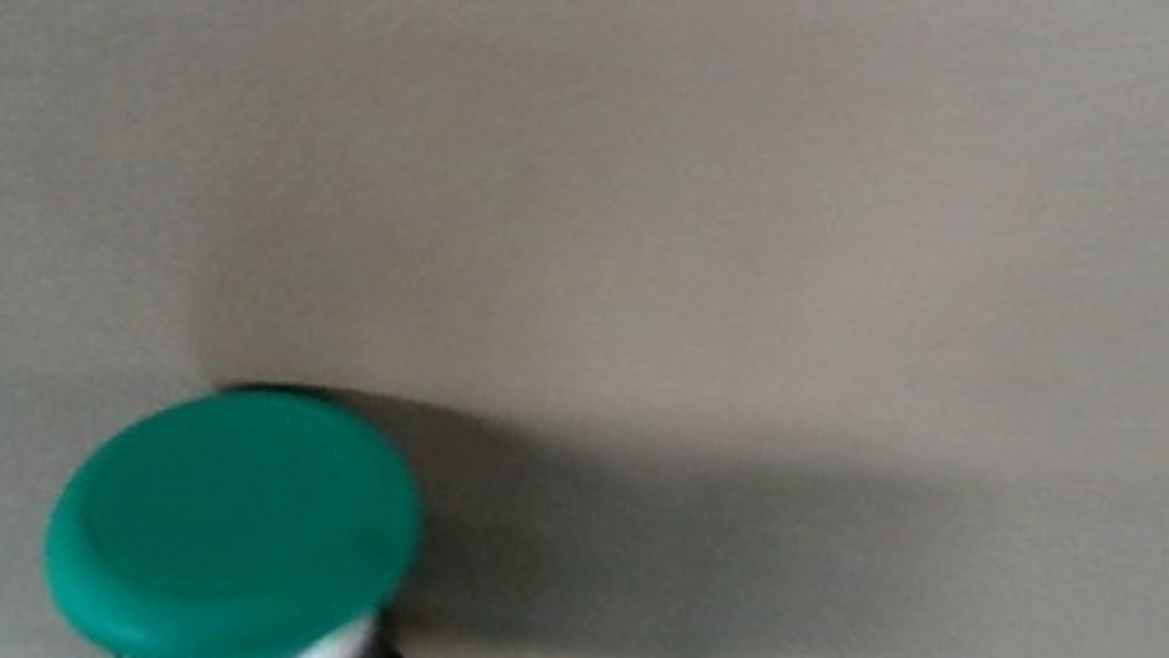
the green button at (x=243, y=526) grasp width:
1.5 inches
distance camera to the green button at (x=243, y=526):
5.5 inches
